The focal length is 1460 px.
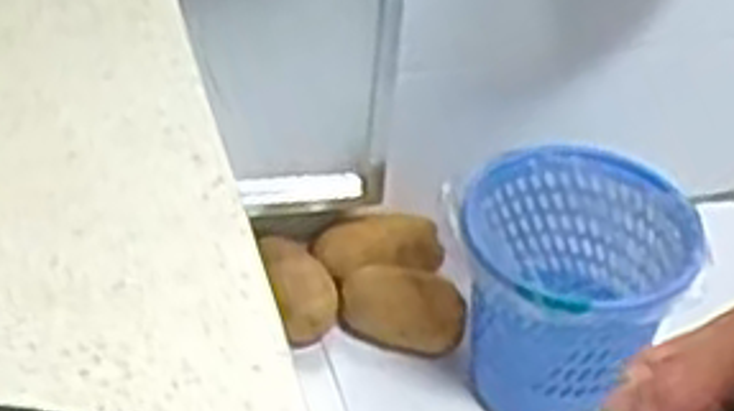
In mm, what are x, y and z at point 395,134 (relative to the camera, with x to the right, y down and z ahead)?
(31, -78, 1579)

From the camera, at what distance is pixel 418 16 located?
1.488 m

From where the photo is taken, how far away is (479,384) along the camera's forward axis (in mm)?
1482

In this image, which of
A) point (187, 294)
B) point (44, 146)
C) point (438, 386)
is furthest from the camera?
point (438, 386)

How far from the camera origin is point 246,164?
1.519 metres

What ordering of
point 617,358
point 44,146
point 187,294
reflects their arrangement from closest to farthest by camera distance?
point 187,294, point 44,146, point 617,358

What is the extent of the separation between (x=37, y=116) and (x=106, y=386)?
0.566 feet

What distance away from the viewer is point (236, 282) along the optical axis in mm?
611

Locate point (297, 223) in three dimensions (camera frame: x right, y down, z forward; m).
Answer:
(-0.075, 0.019, 1.588)

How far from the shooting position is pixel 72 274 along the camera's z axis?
1.988 feet

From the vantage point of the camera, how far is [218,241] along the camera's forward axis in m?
0.625

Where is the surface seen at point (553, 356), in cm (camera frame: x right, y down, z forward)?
(18.3, 14.8, 143.2)

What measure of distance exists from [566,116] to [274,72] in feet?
1.246

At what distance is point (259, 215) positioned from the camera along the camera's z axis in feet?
5.089

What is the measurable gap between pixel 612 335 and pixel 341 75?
0.389m

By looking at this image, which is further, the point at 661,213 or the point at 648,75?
the point at 648,75

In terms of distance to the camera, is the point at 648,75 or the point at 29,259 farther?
the point at 648,75

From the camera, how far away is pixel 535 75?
1.616 metres

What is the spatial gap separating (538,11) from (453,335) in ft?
1.199

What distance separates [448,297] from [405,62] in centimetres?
25.1

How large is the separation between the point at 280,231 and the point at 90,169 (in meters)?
0.939

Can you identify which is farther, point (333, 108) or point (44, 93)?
point (333, 108)

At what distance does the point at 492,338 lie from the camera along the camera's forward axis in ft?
4.745
